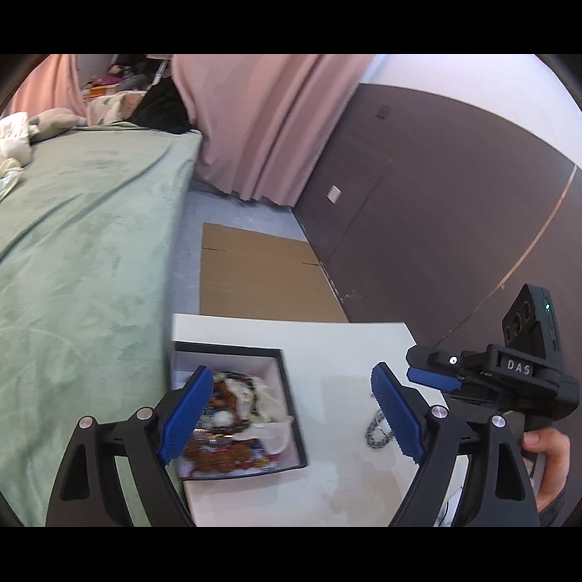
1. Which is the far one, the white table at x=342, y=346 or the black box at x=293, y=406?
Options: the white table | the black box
the white table
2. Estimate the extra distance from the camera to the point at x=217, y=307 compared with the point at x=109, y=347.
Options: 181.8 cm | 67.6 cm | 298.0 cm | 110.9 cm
67.6 cm
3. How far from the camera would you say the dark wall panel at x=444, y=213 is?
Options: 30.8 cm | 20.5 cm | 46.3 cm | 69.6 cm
69.6 cm
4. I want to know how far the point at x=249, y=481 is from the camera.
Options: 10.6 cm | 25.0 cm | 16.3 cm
16.3 cm
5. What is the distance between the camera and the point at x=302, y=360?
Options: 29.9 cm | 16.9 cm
29.9 cm
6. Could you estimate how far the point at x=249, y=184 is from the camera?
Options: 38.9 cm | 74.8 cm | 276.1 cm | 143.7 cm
143.7 cm
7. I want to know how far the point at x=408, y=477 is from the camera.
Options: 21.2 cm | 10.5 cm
21.2 cm
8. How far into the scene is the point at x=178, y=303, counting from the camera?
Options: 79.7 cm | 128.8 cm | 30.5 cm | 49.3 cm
79.7 cm
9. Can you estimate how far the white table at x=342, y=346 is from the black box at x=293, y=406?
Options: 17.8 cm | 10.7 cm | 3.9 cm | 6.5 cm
17.8 cm
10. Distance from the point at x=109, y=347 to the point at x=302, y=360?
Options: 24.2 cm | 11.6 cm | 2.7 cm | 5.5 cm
24.2 cm
